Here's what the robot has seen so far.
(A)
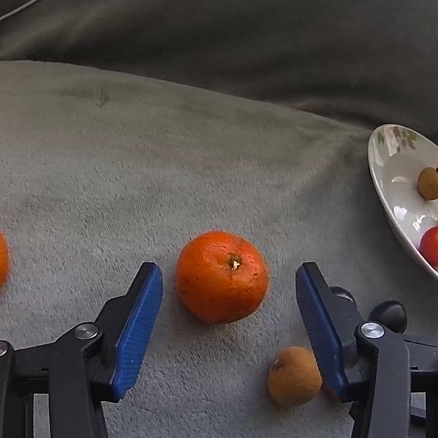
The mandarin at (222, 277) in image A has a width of 0.040 m.
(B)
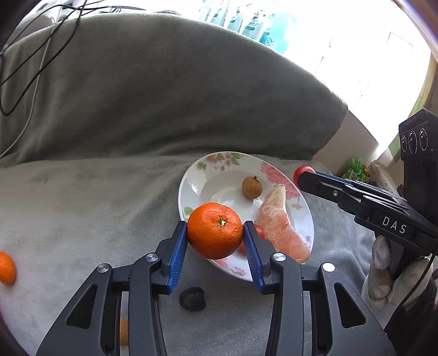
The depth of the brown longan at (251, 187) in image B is 0.216 m.
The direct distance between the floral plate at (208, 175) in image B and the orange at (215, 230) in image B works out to 0.116 m.
